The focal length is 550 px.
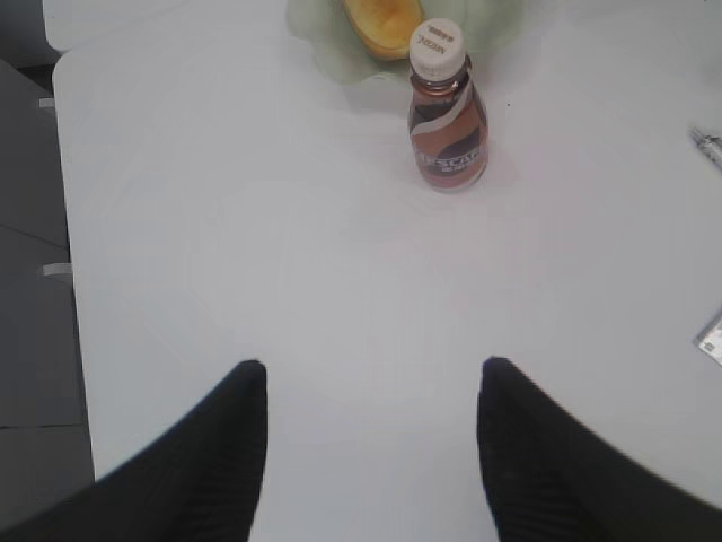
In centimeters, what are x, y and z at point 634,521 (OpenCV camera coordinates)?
(3.1, 3.1, 6.4)

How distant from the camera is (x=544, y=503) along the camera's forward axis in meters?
0.082

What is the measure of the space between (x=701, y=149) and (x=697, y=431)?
209mm

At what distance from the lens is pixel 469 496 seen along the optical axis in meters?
0.401

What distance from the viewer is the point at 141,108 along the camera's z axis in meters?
0.561

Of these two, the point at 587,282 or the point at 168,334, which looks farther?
the point at 168,334

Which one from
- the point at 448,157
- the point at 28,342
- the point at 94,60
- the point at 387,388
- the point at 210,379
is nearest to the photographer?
the point at 448,157

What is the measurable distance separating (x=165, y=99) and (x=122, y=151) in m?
0.067

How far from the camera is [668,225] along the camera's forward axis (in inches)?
16.56

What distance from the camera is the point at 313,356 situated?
0.454 m

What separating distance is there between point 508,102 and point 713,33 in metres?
0.169

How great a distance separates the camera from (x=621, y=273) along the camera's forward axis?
419 mm

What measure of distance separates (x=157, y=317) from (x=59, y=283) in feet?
3.110

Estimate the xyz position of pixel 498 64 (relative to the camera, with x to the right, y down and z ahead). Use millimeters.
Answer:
(119, -163, 487)

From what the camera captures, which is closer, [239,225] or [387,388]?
[387,388]

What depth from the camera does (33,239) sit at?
1240mm

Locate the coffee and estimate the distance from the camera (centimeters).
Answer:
(448, 125), 36.8 centimeters

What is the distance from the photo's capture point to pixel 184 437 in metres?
0.086
